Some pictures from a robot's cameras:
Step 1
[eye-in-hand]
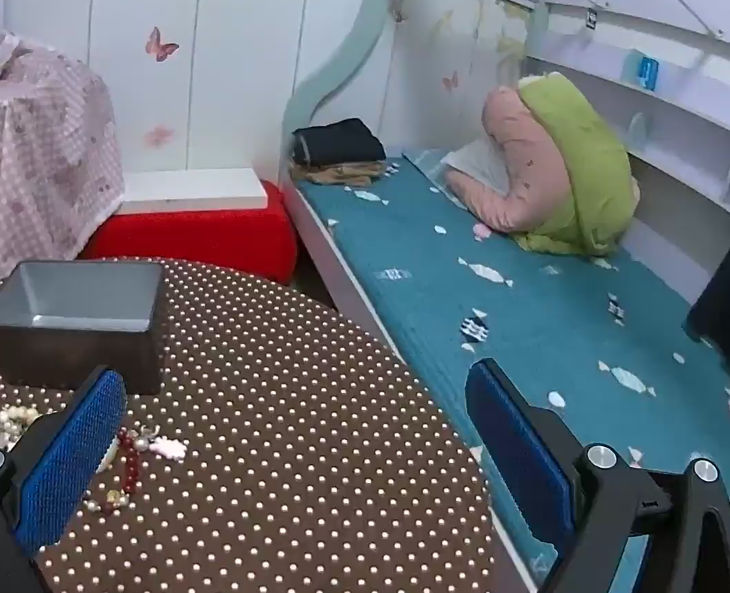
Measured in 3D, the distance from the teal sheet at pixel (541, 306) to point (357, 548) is 97.9cm.
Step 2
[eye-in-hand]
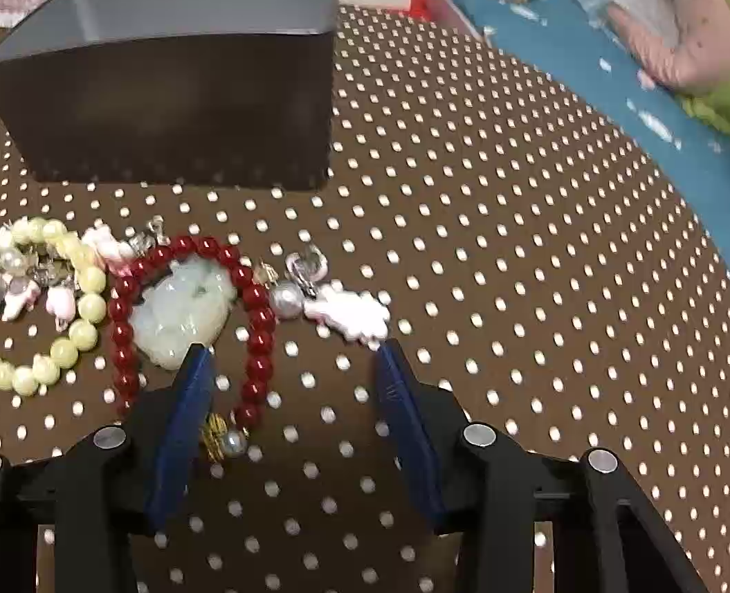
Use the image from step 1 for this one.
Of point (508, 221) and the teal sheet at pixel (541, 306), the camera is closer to the teal sheet at pixel (541, 306).
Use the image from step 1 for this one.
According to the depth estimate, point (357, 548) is 24.2cm from the camera.
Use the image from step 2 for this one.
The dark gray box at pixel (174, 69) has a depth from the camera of 11.2cm.
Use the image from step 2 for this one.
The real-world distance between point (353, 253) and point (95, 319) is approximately 9.1cm.
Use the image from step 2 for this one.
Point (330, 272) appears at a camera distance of 14.6cm.
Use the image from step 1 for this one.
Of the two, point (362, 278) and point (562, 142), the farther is point (562, 142).
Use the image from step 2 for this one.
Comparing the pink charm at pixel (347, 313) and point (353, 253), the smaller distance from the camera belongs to the pink charm at pixel (347, 313).
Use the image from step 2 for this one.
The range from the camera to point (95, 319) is 11.7cm.
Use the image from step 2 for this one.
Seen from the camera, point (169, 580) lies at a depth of 9.0cm.
